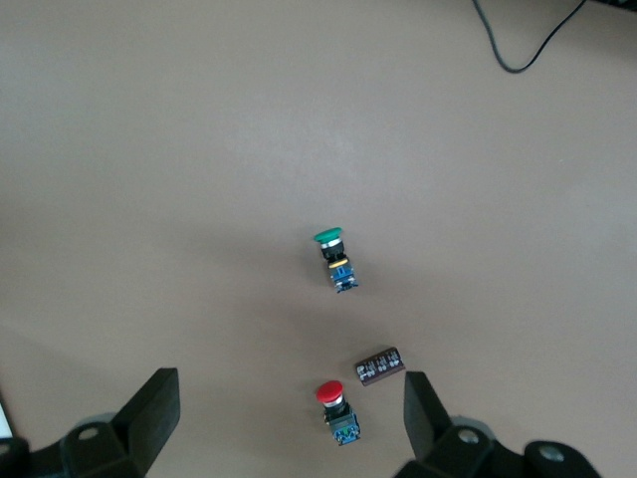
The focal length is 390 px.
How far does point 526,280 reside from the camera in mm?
521

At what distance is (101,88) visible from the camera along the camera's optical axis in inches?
19.42

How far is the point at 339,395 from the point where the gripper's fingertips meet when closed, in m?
0.378

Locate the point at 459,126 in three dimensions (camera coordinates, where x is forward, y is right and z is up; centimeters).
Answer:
(49.8, 18.0, 14.8)

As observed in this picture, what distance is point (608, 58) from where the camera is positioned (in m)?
0.489

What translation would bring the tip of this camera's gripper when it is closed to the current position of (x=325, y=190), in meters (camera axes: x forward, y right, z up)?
(0.344, 0.017, 0.125)

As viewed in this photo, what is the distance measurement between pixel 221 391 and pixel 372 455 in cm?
23.5

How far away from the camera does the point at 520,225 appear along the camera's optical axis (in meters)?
0.512

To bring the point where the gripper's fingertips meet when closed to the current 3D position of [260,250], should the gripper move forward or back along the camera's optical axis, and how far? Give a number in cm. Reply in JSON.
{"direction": "forward", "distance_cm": 35.3}

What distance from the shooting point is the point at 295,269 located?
519 mm

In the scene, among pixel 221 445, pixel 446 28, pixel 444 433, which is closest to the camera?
pixel 444 433

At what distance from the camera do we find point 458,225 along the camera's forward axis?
51.2 centimetres

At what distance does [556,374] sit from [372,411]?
26.3cm

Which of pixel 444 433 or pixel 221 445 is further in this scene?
pixel 221 445

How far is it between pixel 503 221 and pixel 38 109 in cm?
62.8

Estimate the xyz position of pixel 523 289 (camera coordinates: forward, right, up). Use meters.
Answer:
(0.522, 0.275, -0.066)

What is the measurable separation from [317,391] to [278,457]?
11.5cm

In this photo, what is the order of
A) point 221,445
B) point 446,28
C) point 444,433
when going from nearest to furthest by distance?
point 444,433, point 446,28, point 221,445

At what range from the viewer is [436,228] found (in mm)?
513

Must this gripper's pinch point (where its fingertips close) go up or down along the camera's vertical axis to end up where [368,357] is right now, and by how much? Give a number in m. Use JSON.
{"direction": "down", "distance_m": 0.101}

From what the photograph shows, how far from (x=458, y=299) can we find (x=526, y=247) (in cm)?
11.4

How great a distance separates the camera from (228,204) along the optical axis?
20.06 inches

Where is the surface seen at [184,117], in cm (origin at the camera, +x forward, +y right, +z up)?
(49.7, -17.7, 16.0)

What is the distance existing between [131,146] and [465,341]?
0.519 metres

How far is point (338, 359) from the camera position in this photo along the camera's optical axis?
21.01 inches

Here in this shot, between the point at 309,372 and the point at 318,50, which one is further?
the point at 309,372

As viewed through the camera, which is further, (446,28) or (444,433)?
(446,28)
